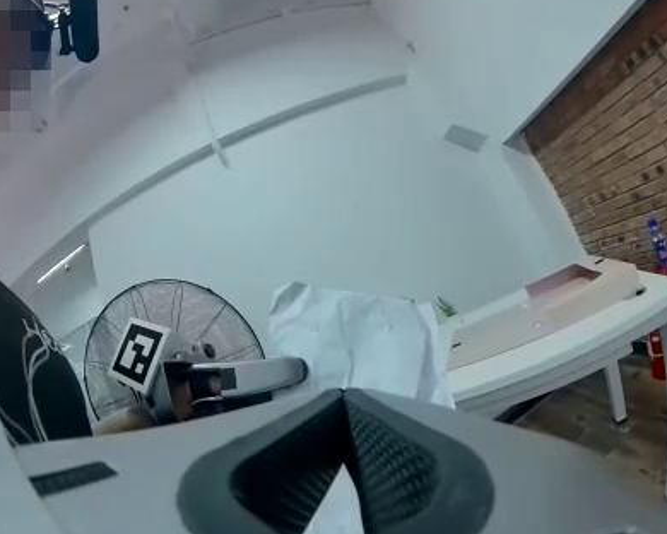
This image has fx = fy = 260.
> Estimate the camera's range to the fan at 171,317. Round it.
3 ft.
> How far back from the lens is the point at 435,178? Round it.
4 ft.
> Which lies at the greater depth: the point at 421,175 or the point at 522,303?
The point at 421,175.
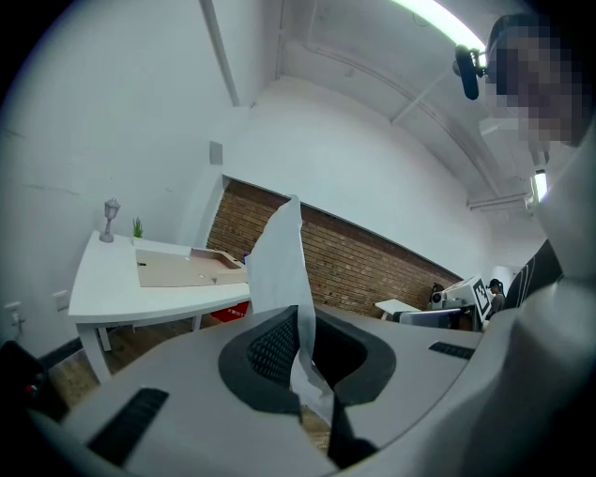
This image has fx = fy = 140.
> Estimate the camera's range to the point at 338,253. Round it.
5 ft.
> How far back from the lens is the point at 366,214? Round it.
4 ft.
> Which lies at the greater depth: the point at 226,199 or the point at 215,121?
The point at 226,199.
